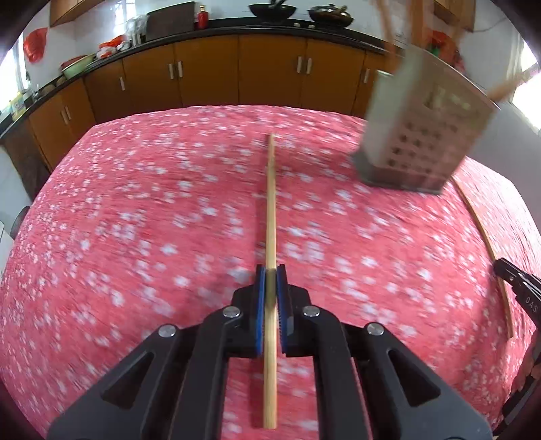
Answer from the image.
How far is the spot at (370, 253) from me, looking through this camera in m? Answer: 0.141m.
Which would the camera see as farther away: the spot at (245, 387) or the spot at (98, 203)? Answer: The spot at (98, 203).
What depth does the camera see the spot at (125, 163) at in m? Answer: 0.189m.
